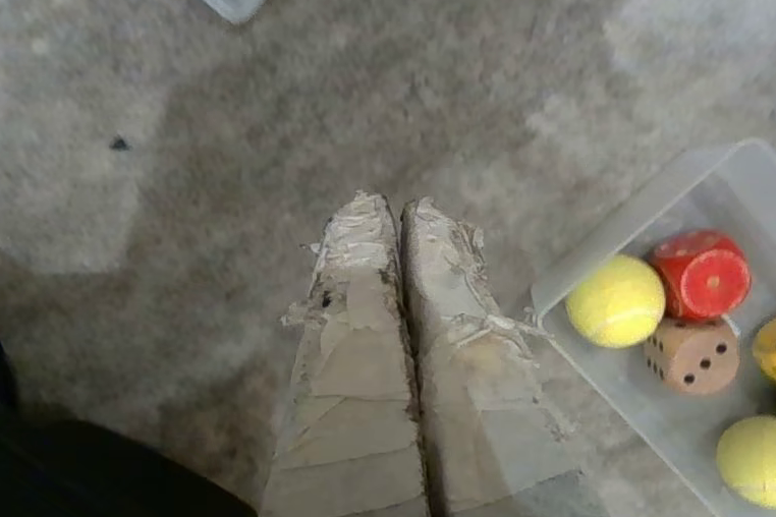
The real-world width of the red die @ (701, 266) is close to 5 centimeters.
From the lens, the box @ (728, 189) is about 46 centimeters away.
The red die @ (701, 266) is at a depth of 43 centimeters.
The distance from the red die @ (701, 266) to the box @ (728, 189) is 7 centimeters.
